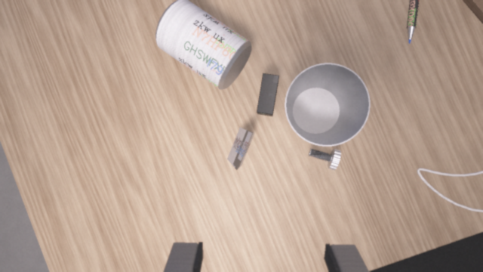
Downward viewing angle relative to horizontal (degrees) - 84°
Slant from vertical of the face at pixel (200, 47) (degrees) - 76°
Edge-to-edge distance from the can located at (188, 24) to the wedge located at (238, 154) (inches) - 2 inches
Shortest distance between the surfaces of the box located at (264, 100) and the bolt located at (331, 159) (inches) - 3 inches
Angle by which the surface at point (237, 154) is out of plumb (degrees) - 21°
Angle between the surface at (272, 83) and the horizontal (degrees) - 0°
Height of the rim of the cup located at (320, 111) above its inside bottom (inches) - 3 inches
